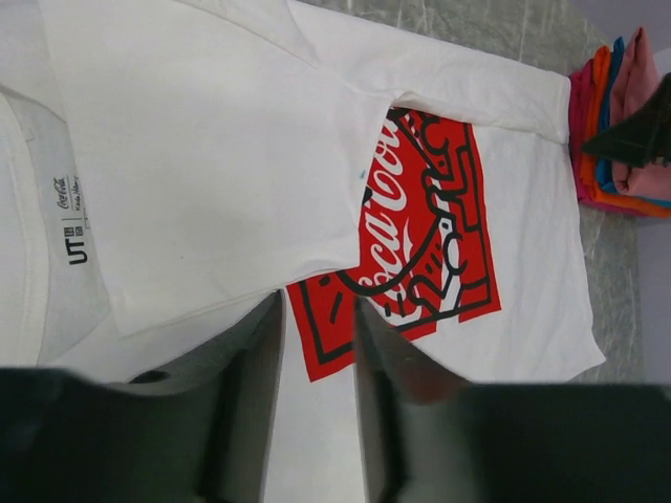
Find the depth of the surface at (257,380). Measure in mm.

about 109 millimeters

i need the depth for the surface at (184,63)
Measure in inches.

about 10.3 inches

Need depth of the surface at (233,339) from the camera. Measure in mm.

about 101 millimeters

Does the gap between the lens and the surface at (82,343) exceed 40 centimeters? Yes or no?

no

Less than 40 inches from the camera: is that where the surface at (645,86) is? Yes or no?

yes

